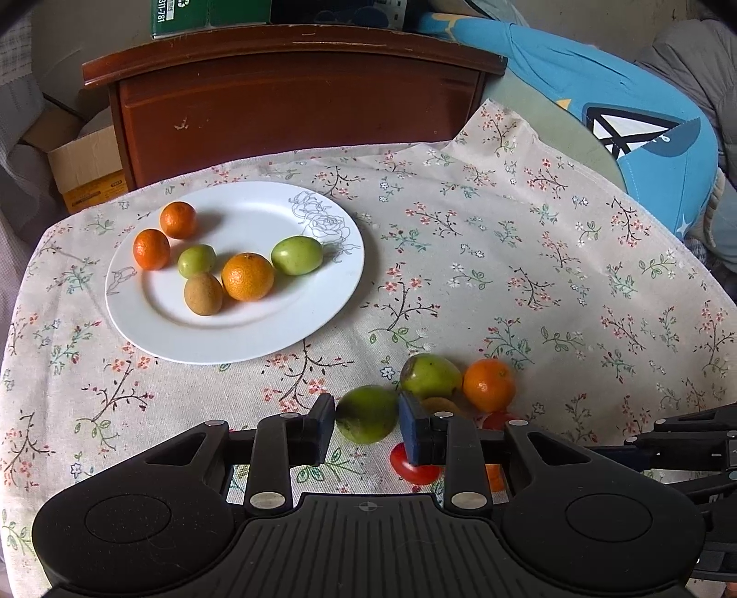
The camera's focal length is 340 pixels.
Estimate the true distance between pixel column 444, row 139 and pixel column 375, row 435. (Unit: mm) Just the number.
430
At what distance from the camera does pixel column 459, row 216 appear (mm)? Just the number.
338
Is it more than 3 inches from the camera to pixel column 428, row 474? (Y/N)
Y
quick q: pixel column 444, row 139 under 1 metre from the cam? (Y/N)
Y
